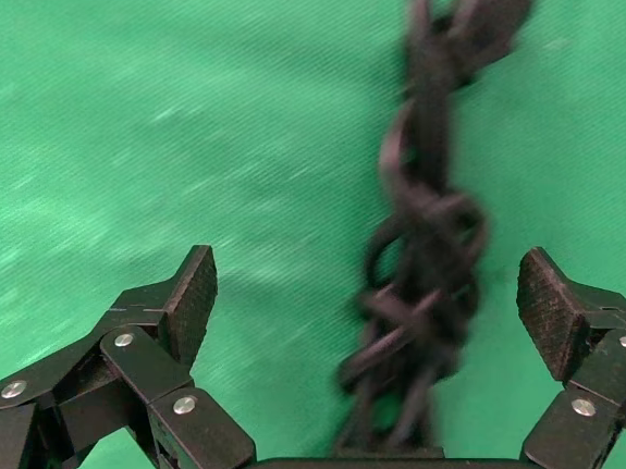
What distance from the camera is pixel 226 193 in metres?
0.180

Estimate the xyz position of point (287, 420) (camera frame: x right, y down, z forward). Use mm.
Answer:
(-10, 75, 191)

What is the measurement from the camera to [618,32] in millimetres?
171

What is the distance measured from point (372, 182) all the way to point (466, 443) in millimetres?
115

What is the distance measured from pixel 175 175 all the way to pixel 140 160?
14 millimetres

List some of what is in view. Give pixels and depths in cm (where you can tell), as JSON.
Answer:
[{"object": "green cloth", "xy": [73, 134], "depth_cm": 17.7}, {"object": "power cord", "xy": [426, 264]}]

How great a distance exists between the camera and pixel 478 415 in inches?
7.49

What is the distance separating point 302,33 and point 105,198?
0.311ft

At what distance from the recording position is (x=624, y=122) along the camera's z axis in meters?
0.176

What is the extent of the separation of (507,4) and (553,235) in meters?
0.087

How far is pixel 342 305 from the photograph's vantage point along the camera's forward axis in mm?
185

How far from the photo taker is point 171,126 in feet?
0.579

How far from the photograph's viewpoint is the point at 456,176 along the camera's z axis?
0.178 meters

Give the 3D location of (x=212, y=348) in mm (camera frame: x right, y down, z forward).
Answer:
(-39, 45, 187)

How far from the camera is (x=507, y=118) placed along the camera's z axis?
0.575 ft
